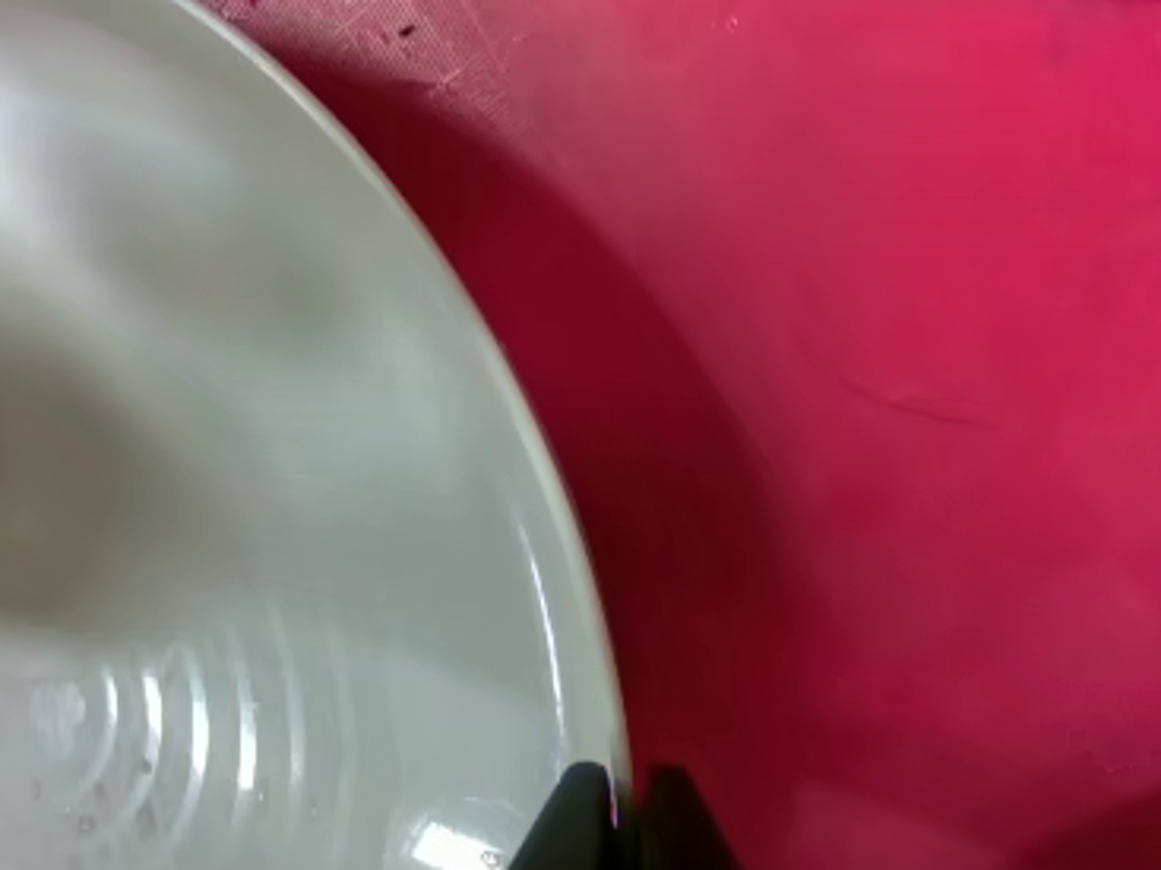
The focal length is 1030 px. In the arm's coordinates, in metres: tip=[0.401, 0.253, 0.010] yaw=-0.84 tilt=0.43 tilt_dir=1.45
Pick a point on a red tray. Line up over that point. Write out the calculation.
Red tray: pixel (1067, 305)
Spot straight below the gripper: (674, 734)
Offset right in the image ≈ 0.038 m
Offset up in the image ≈ 0.047 m
Image right, in the arm's axes = (cos(yaw), sin(yaw)) = (cos(-0.84), sin(-0.84)) = (0.667, -0.745)
Image up, in the arm's axes = (-sin(yaw), cos(yaw)) = (0.745, 0.667)
Move = offset right · image right + offset up · image up = 0.038 · (0.667, -0.745) + 0.047 · (0.745, 0.667) = (0.060, 0.003) m
New position = tip + move = (0.401, 0.253) + (0.060, 0.003) = (0.461, 0.256) m
Distance to move = √(0.060² + 0.003²) = 0.060 m
Lined up before the move (within 0.02 m)? 0.060 ≥ 0.02, so no
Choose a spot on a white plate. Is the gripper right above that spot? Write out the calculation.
White plate: pixel (118, 653)
Spot straight below the gripper: (674, 734)
Offset right in the image ≈ -0.072 m
Offset up in the image ≈ 0.002 m
Image right, in the arm's axes = (cos(yaw), sin(yaw)) = (cos(-0.84), sin(-0.84)) = (0.667, -0.745)
Image up, in the arm's axes = (-sin(yaw), cos(yaw)) = (0.745, 0.667)
Move = offset right · image right + offset up · image up = -0.072 · (0.667, -0.745) + 0.002 · (0.745, 0.667) = (-0.047, 0.055) m
New position = tip + move = (0.401, 0.253) + (-0.047, 0.055) = (0.354, 0.308) m
Distance to move = √((-0.047)² + 0.055²) = 0.072 m
Lined up (within 0.02 m)? 0.072 ≥ 0.02, so no
